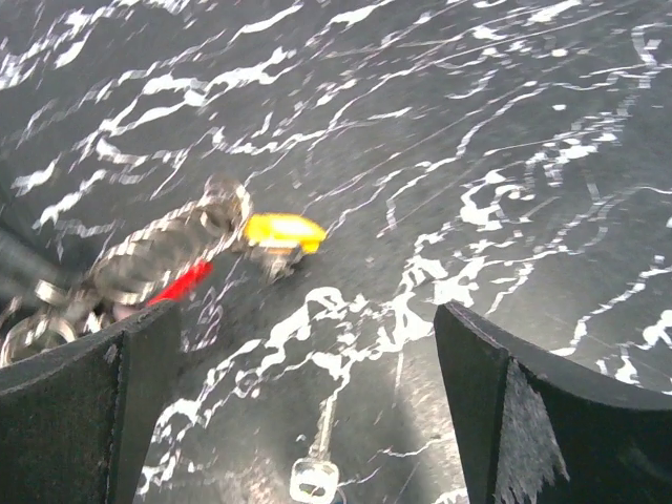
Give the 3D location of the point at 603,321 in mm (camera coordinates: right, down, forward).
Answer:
(151, 39, 257)

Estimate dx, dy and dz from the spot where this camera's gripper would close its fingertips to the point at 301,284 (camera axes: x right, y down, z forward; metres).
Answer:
(-0.011, 0.000, 0.129)

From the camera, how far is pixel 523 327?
259mm

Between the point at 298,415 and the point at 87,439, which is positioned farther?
the point at 298,415

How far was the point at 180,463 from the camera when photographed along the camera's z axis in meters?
0.244

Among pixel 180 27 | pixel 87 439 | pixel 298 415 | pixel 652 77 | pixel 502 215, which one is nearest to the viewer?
pixel 87 439

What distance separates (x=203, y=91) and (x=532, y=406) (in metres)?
0.328

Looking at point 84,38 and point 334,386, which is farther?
point 84,38

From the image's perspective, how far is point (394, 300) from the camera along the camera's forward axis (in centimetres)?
27.0

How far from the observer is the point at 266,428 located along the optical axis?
24.8cm

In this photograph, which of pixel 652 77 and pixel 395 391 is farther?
pixel 652 77

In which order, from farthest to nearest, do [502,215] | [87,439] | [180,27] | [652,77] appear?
[180,27] > [652,77] > [502,215] > [87,439]

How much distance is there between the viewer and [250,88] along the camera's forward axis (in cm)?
33.8

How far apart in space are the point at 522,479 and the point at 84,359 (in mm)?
89

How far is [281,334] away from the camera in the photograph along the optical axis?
10.52 inches

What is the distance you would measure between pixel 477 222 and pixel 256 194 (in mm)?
143

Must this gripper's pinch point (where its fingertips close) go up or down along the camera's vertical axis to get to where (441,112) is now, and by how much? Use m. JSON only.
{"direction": "up", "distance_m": 0.116}

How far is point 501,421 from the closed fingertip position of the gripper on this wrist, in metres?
0.072

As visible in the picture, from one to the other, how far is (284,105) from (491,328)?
0.261 metres

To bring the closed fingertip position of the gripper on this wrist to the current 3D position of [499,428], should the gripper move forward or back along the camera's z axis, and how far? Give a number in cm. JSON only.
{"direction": "back", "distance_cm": 5.4}

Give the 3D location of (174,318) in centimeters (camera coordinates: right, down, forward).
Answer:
(-5.0, 2.1, 14.1)

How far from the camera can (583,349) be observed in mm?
252

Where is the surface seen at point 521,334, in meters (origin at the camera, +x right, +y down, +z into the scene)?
(0.105, 0.047, 0.257)

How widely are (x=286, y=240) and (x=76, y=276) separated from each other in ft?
0.335

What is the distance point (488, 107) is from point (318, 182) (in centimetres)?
13.0

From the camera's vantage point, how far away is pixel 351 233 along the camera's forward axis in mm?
288

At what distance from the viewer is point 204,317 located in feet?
0.901
